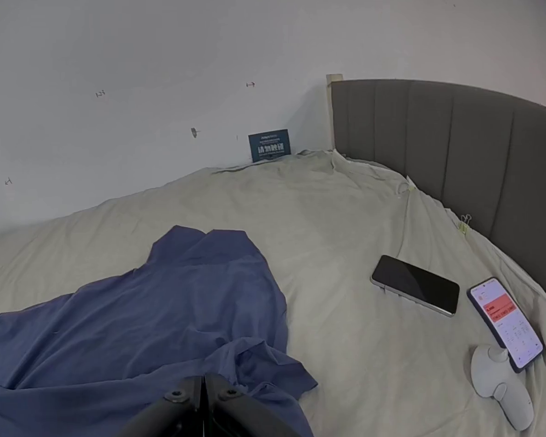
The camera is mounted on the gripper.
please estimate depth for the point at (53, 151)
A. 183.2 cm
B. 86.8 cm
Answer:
B
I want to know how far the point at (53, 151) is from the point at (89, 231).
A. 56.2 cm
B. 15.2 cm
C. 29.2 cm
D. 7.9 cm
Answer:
A
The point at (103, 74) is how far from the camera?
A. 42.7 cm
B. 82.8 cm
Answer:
B
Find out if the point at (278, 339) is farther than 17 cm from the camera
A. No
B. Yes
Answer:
B
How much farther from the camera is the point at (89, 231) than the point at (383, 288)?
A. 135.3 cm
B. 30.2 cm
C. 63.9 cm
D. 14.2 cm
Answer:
B
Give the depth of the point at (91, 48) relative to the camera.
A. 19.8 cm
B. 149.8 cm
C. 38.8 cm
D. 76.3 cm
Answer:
D
